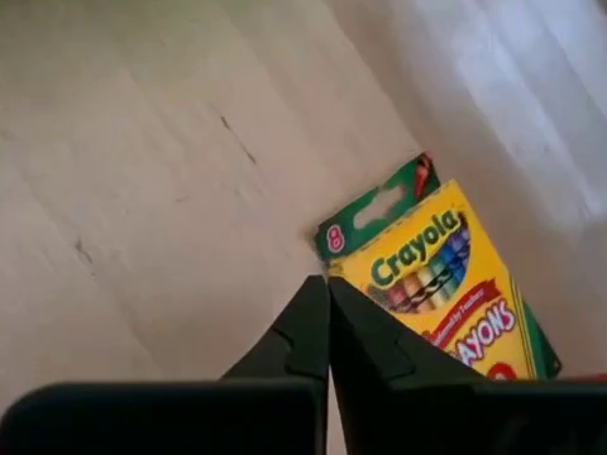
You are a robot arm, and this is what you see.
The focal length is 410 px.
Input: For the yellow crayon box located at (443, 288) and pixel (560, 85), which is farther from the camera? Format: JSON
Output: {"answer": "pixel (560, 85)"}
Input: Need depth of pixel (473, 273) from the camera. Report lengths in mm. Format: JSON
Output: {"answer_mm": 172}
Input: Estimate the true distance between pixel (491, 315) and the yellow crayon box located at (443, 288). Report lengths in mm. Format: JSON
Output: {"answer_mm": 27}
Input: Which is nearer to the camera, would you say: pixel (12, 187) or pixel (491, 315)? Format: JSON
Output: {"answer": "pixel (12, 187)"}
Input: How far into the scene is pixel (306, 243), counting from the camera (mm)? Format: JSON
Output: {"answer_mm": 154}
